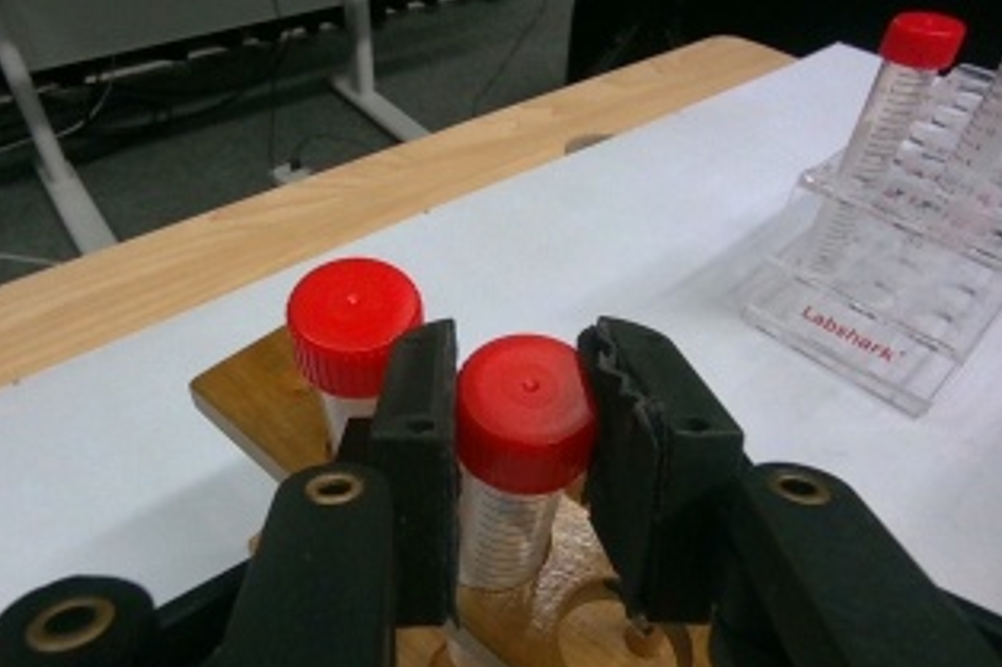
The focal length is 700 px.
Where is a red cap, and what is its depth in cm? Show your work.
Location: (528, 419)
Endpoints: (526, 336), (526, 493)
Span in the image = 493 - 336 = 157 px
Real span ~ 1.9 cm
Distance from the camera = focal length * real span / span in the image = 700 * 1.9 / 157 = 8.5 cm
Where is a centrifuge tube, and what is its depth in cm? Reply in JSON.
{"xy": [923, 39], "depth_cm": 21.2}
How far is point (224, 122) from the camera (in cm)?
171.9
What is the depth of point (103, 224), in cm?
135.7
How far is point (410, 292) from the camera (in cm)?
10.2
